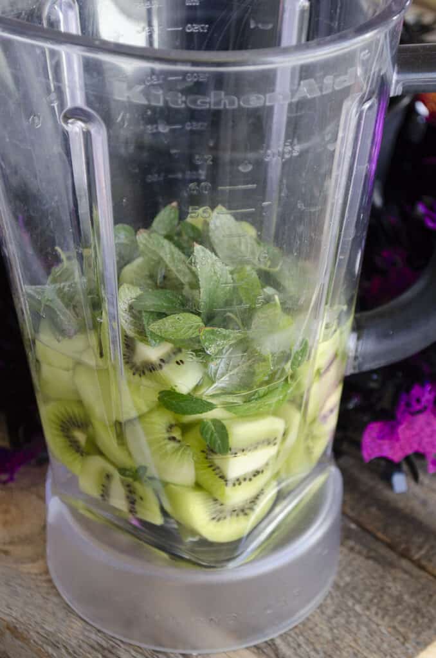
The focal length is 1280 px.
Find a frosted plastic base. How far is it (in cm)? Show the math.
Location: (189, 590)
Opposite edges: (54, 583), (333, 576)
Apparent span = √((333 - 54)² + (583 - 576)²) = 279 px
Physical span ≈ 12.3 cm
Depth = focal length × physical span / apparent span = 1280 × 12.3 / 279 = 56.4 cm
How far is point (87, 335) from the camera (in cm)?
50.1
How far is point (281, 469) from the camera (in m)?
0.534
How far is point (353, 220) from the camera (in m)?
0.509
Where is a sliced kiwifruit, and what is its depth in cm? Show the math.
Location: (216, 512)
Opposite edges: (164, 506), (265, 515)
Apparent span = √((265 - 164)² + (515 - 506)²) = 101 px
Physical span ≈ 4.1 cm
Depth = focal length × physical span / apparent span = 1280 × 4.1 / 101 = 52.0 cm
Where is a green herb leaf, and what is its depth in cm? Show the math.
Location: (212, 282)
Opposite edges: (203, 247), (218, 311)
Apparent span = √((218 - 203)² + (311 - 247)²) = 66 px
Physical span ≈ 2.5 cm
Depth = focal length × physical span / apparent span = 1280 × 2.5 / 66 = 48.5 cm
